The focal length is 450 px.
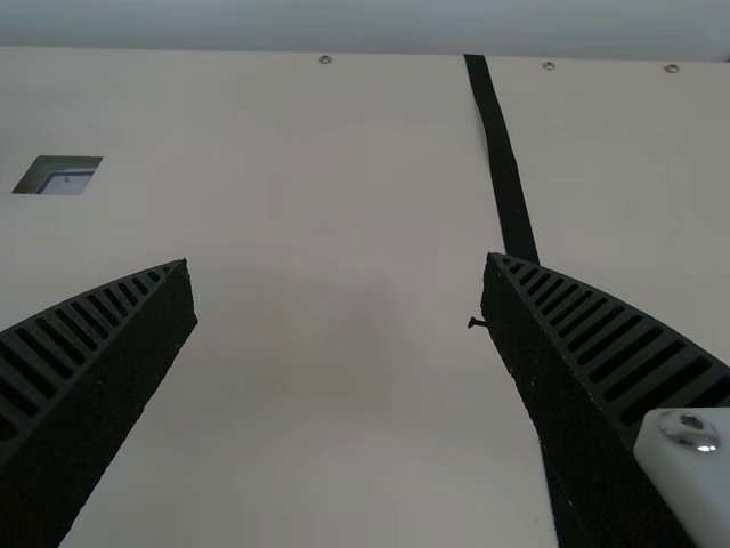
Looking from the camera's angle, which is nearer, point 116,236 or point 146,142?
point 116,236

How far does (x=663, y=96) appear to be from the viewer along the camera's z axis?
473 mm

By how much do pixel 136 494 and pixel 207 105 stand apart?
369mm

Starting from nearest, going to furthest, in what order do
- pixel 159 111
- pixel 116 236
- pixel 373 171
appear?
pixel 116 236, pixel 373 171, pixel 159 111

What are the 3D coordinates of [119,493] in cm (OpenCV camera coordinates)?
(-13.7, 12.2, 24.5)

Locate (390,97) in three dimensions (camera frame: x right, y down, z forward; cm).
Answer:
(2.6, -18.5, 47.0)

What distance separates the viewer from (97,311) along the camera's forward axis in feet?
0.30

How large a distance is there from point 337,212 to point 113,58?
14.56 inches

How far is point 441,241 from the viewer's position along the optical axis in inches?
13.90

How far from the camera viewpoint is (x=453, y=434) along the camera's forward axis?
0.26m

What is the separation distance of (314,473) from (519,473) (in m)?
0.12

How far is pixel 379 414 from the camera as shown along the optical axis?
0.27 meters

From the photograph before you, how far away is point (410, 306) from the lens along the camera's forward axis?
1.041 ft

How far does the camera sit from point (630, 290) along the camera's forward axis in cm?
32.5

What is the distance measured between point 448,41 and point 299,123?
244 millimetres

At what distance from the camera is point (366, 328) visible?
0.31 metres

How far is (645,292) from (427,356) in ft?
0.56

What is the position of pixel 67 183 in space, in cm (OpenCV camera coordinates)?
(-26.5, -8.0, 39.4)

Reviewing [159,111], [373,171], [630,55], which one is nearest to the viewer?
[373,171]

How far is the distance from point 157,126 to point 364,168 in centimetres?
21.5

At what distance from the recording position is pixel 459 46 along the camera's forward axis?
1.817 ft

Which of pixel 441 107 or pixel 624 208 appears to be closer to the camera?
pixel 624 208

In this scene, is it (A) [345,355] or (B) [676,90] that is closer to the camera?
(A) [345,355]
